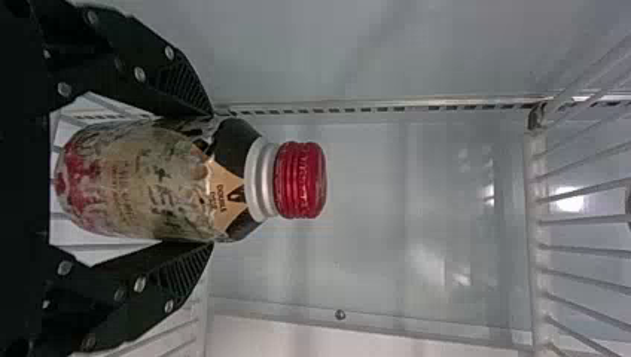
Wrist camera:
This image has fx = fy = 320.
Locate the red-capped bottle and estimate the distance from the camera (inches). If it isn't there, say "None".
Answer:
(142, 183), 5.6 inches
